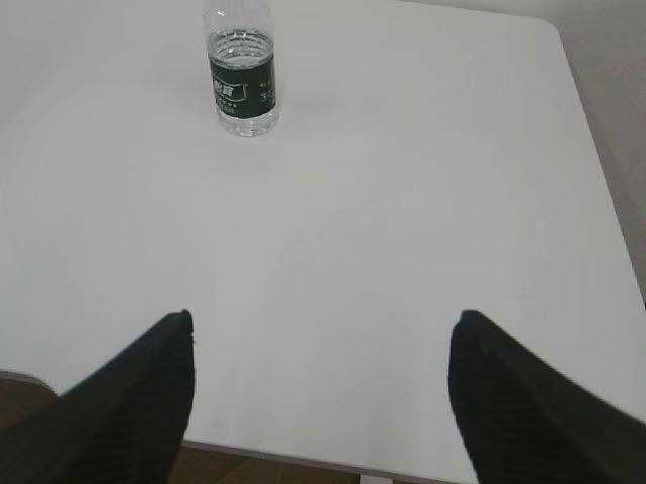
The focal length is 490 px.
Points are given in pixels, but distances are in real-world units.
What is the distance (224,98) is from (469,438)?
402mm

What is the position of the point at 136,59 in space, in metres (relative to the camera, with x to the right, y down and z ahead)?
(-0.206, -0.179, 0.545)

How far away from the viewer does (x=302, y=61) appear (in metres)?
0.573

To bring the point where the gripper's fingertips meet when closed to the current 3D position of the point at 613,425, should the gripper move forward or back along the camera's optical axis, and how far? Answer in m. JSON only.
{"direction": "back", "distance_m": 0.049}

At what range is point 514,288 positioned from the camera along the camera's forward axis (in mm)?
404

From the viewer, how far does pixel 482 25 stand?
2.143ft

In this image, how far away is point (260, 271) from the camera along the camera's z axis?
0.394m

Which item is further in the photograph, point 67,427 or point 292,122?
point 292,122

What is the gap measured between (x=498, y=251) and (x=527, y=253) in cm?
2.6

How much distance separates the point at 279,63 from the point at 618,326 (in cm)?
42.4

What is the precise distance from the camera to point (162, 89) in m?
0.520

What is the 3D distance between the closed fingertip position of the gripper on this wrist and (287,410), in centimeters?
23.1

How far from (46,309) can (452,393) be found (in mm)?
334

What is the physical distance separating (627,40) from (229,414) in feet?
2.175

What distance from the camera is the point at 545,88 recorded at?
1.903 feet

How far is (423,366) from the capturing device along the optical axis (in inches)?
14.05

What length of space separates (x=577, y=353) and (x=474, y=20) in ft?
1.521

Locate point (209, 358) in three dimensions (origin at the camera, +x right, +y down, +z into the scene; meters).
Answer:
(-0.081, 0.094, 0.347)

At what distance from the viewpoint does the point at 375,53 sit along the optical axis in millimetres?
594

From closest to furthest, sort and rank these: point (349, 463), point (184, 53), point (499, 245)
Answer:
point (349, 463)
point (499, 245)
point (184, 53)

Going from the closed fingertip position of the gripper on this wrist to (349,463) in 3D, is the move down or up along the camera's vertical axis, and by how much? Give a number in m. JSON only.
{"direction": "down", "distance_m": 0.125}

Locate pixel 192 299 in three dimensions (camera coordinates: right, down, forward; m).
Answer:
(-0.100, 0.057, 0.373)

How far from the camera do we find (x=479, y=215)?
45.0 centimetres

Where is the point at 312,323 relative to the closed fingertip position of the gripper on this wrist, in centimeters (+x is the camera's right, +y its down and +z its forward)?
(-0.9, 4.9, 24.9)

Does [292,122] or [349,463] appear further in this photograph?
[292,122]

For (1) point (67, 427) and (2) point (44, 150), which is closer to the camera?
(1) point (67, 427)

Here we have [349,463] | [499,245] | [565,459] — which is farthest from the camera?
[499,245]
